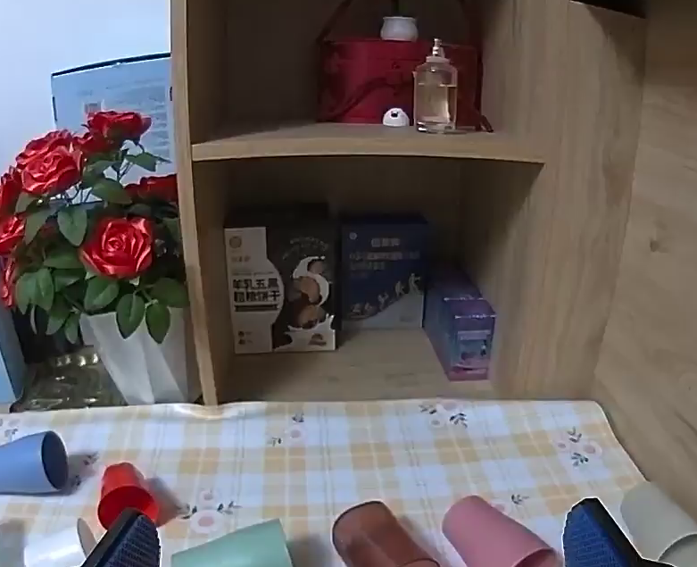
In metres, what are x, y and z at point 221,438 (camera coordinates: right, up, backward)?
(-0.163, -0.195, -0.672)

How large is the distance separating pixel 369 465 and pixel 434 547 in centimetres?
14.8

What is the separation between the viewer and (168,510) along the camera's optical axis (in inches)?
21.65

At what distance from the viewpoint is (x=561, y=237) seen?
2.208 ft

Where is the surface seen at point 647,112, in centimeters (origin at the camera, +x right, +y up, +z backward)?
(37.0, 22.9, -60.1)

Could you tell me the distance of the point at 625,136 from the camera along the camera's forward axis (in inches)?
24.68

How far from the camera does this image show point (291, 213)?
92.8 cm

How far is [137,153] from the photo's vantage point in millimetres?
652

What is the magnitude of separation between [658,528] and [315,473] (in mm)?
390

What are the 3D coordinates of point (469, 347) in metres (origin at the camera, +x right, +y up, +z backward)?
(0.188, -0.097, -0.838)

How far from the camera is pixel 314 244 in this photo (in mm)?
875

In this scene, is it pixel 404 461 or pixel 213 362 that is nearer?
pixel 404 461

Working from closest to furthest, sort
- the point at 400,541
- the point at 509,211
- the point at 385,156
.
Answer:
1. the point at 400,541
2. the point at 509,211
3. the point at 385,156

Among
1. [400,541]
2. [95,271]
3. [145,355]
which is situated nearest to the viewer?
[400,541]

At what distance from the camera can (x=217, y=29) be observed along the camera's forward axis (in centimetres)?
75.5

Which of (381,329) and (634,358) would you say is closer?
(634,358)

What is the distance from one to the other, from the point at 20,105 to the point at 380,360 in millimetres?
835

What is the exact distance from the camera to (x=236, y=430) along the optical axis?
68.4 centimetres

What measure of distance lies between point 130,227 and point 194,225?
7.7 centimetres

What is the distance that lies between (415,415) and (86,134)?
565 mm

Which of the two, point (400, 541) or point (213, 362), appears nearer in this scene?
point (400, 541)

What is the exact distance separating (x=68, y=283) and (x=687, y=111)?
28.81 inches

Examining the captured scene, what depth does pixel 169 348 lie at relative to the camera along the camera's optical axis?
0.70 meters
